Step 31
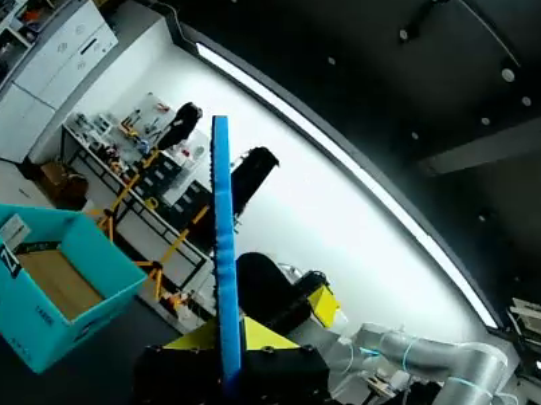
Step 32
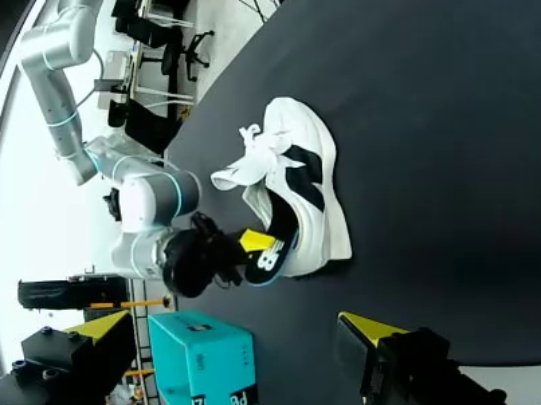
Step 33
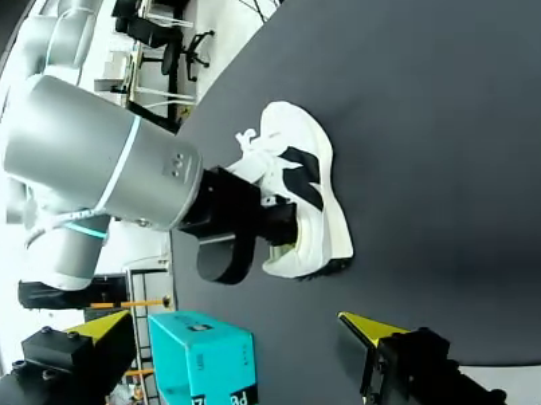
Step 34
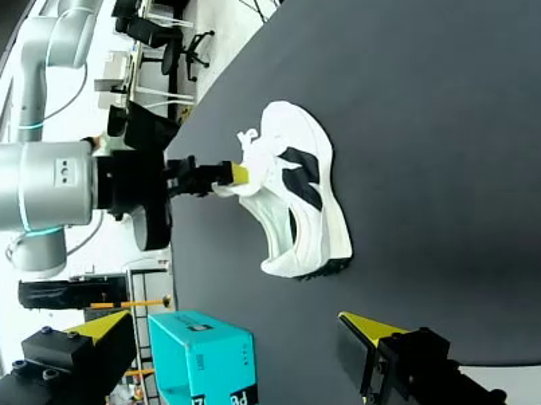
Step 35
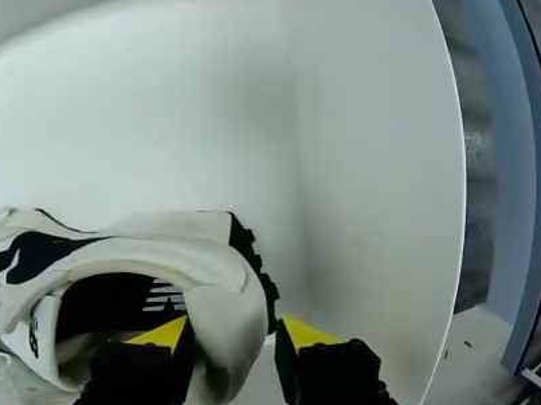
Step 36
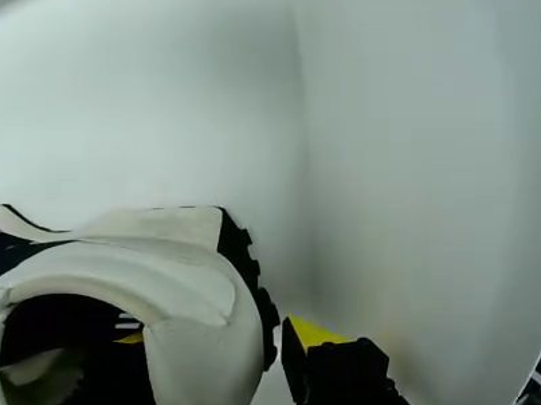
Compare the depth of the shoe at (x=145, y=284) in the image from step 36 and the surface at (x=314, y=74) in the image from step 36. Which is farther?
The surface at (x=314, y=74) in the image from step 36.
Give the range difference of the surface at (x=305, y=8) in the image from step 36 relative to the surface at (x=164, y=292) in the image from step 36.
0.05 m.
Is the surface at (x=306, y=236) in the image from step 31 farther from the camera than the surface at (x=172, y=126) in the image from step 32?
Yes.
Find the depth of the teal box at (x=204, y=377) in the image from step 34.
0.49 m.
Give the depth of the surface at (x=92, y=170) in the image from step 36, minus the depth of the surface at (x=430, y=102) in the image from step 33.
-0.15 m.
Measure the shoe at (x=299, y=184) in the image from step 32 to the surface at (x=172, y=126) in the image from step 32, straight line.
2.44 m.
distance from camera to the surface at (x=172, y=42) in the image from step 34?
2.66 m.
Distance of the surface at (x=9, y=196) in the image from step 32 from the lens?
2.23 m.
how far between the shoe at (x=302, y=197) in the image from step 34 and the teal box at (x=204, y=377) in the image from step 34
0.42 m.
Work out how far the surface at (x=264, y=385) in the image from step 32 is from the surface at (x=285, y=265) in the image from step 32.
0.36 m.
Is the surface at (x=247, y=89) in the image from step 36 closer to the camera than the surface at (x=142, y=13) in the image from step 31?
Yes.
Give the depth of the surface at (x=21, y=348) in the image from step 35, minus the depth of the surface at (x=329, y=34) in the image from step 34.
-0.33 m.
